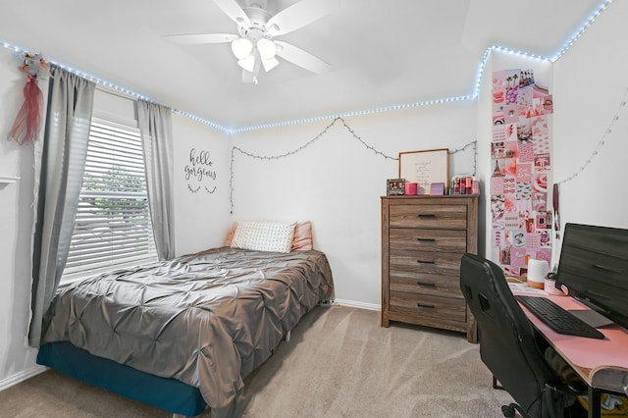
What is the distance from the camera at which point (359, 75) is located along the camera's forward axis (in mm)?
2297

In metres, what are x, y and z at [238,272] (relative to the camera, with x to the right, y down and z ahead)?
(-0.60, 0.51, 2.16)

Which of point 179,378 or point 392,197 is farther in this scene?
point 392,197

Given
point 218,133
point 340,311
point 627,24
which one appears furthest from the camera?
point 218,133

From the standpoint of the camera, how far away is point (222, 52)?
1977 millimetres

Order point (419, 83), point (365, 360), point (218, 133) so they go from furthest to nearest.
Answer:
1. point (218, 133)
2. point (419, 83)
3. point (365, 360)

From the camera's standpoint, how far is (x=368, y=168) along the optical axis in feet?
10.00

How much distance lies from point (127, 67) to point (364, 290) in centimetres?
301

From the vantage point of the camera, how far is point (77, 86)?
2.00m

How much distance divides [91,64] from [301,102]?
1736mm

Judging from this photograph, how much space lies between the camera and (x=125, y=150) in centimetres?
244

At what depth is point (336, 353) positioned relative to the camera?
6.93 ft

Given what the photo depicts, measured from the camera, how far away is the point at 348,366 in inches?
76.7

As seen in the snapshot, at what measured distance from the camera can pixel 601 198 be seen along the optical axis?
1.39 metres

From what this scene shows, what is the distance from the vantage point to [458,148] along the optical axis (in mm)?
2717

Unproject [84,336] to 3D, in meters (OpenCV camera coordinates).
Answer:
(-1.39, 0.77, 1.63)

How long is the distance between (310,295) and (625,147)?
2.23m

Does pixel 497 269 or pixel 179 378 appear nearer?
pixel 497 269

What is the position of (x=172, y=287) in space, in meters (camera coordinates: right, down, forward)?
(-0.94, 0.52, 1.79)

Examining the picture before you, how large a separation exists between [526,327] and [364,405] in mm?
1062

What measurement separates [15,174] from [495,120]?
3377 millimetres

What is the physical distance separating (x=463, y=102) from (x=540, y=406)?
2581mm
